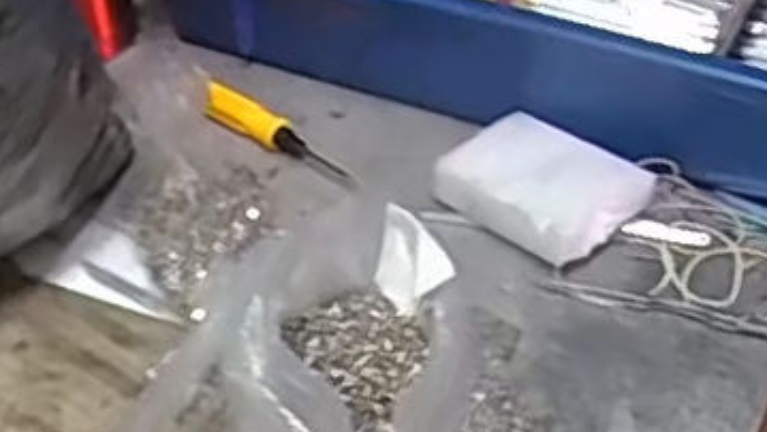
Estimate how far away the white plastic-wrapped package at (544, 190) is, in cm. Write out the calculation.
Opposite edges: (458, 144), (618, 230)
Real size ≈ 8.3 cm
Apparent size = sqrt((618 - 458)^2 + (230 - 144)^2) = 182 px
Focal length ≈ 1210 px
Depth = focal length * real size / apparent size = 1210 * 8.3 / 182 = 55.2 cm
